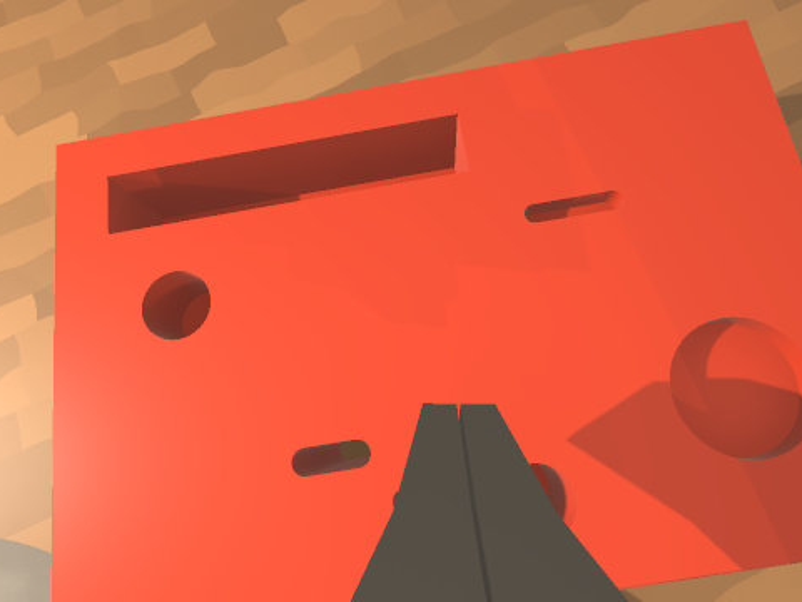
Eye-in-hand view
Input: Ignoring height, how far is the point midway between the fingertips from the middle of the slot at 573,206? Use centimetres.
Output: Around 6.4 centimeters.
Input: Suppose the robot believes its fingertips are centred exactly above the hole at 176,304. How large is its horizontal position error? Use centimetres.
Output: Around 7.8 centimeters.
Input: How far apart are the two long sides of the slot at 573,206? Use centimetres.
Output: Around 0.5 centimeters.
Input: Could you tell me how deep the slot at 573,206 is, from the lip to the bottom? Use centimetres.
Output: Around 0.7 centimeters.
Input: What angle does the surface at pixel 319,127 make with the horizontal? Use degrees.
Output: Around 0°.
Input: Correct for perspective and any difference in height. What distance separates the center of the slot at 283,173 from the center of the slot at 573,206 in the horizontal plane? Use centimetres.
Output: Around 7.8 centimeters.
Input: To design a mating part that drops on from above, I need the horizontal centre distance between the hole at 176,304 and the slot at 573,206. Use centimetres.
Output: Around 10.6 centimeters.
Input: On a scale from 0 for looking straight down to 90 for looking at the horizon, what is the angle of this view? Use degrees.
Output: Around 14°.
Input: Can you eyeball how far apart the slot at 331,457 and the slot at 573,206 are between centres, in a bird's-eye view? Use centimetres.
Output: Around 8.7 centimeters.
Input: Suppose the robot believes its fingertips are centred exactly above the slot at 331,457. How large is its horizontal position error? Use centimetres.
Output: Around 3.0 centimeters.
